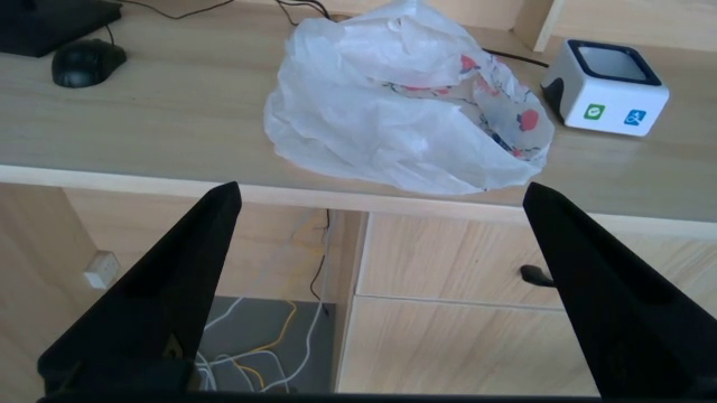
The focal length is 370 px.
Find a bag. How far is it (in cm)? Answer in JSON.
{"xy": [392, 105], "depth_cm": 23.9}
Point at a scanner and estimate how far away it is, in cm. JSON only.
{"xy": [611, 84], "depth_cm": 41.3}
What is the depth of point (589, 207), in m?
0.34
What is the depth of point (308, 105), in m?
0.32
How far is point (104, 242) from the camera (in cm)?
108.7
